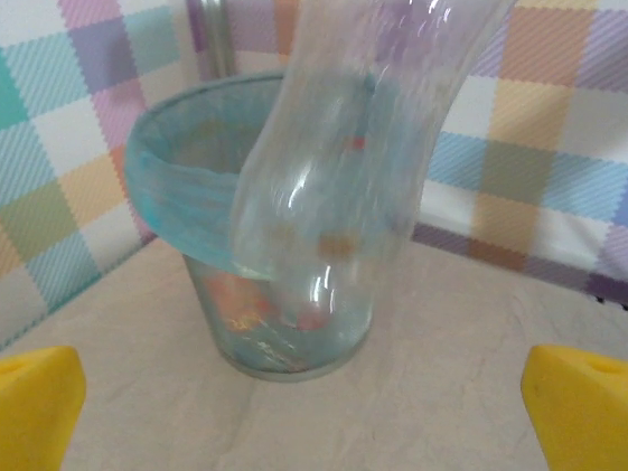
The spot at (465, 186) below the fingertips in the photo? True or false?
False.
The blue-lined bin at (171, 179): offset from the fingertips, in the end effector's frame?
Move 0.098 meters to the left, 0.059 meters down and 0.245 meters forward.
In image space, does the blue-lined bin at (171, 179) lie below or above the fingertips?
In the shot, the blue-lined bin at (171, 179) is above the fingertips.
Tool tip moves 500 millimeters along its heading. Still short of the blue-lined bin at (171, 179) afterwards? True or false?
false
